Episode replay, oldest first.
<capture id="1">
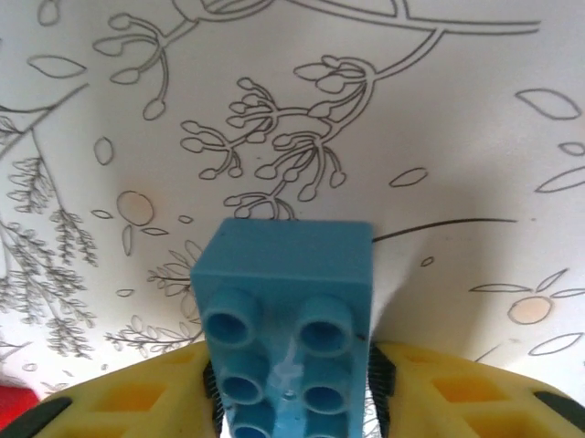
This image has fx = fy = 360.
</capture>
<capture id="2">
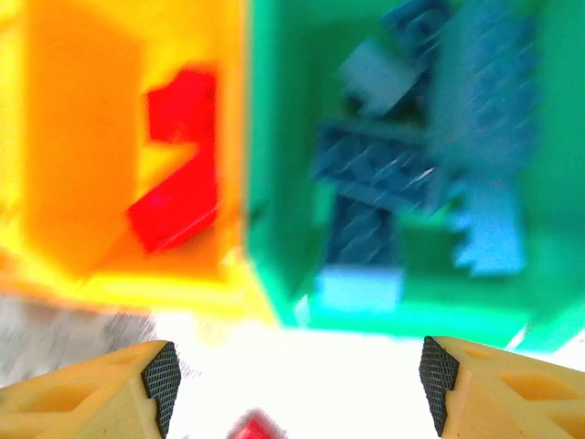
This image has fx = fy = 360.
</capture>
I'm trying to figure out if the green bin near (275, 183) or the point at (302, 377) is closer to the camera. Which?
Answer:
green bin near (275, 183)
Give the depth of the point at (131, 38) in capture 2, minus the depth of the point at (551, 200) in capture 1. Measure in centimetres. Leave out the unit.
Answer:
15.3
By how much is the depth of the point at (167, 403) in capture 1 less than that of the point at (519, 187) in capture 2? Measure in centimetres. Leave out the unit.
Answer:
8.9
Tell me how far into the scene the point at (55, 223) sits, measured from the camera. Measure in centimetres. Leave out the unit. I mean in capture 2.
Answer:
17.4
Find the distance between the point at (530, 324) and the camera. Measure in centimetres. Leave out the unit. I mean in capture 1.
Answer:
7.8
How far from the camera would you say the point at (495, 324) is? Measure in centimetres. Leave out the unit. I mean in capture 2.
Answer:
14.3
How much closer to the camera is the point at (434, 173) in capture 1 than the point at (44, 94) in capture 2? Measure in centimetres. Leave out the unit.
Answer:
10.2
